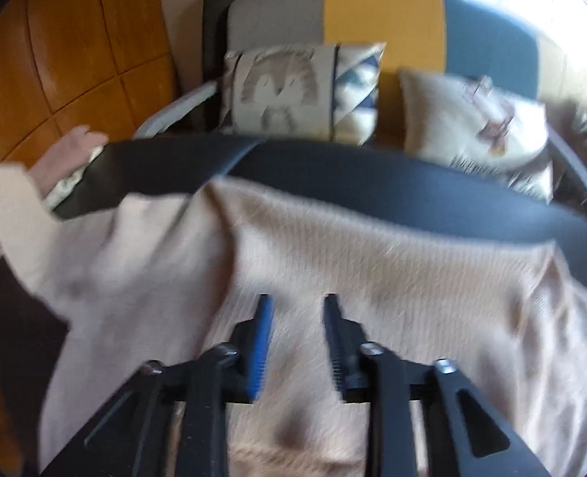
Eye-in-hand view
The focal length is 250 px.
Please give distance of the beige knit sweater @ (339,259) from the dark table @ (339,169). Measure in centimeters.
14.7 centimeters
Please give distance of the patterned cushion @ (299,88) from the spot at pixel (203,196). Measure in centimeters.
54.4 centimeters
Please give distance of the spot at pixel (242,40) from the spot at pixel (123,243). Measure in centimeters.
84.2 centimeters
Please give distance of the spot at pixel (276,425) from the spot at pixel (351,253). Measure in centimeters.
11.7 centimeters
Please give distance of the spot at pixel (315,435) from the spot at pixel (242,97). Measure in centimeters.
79.9 centimeters
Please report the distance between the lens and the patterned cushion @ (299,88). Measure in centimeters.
60.6 centimeters
